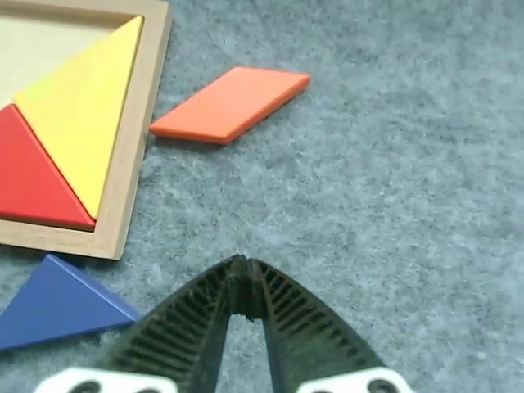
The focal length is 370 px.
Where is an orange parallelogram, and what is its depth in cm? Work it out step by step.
Position in the image: (230, 101)
Edges: (214, 81), (247, 129)
Size in the image = sqrt((247 - 214)^2 + (129 - 81)^2) = 58 px
True size: about 2.7 cm
Distance from the camera = focal length * true size / size in the image = 370 * 2.7 / 58 = 17.2 cm
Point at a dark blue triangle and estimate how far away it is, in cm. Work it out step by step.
Position in the image: (57, 305)
Edges: (53, 255), (70, 335)
Size in the image = sqrt((70 - 53)^2 + (335 - 255)^2) = 82 px
True size: about 3.2 cm
Distance from the camera = focal length * true size / size in the image = 370 * 3.2 / 82 = 14.4 cm
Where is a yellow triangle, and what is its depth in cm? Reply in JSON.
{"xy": [78, 98], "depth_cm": 16.3}
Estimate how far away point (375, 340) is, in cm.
15.1
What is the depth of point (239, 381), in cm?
14.7
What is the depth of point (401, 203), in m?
0.162
